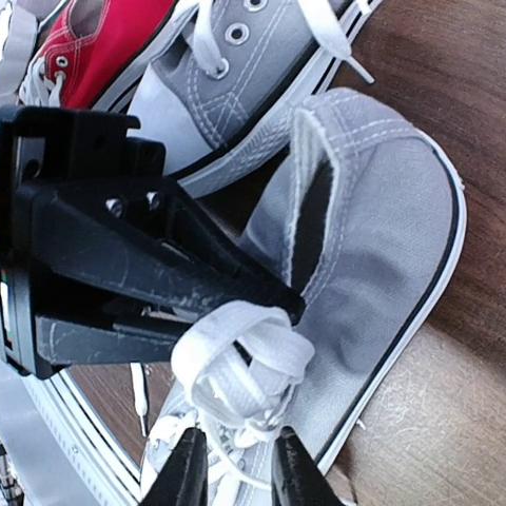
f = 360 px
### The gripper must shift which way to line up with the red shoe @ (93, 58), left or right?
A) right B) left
B

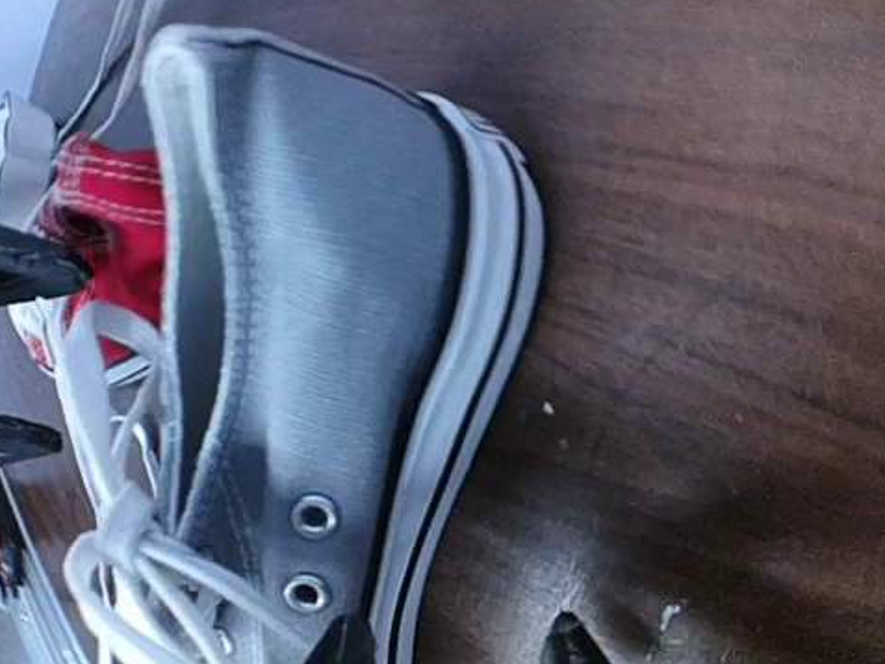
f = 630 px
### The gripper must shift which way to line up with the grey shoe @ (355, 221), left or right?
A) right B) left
B

